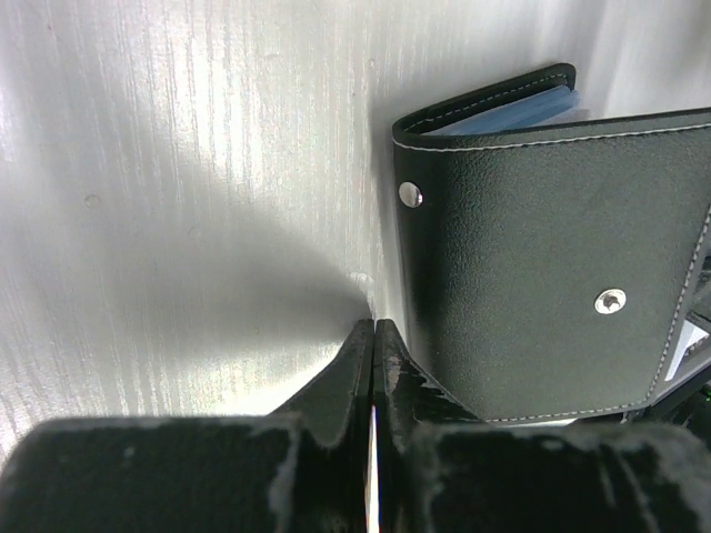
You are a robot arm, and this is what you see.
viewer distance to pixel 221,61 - 3.6 in.
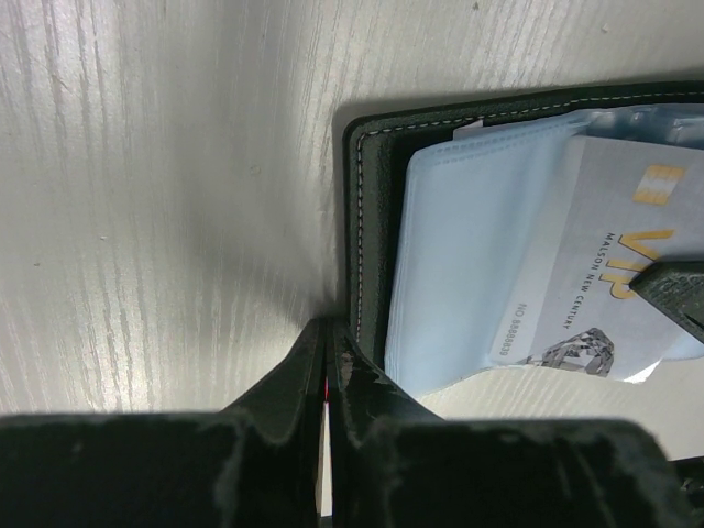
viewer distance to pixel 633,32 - 4.5 in.
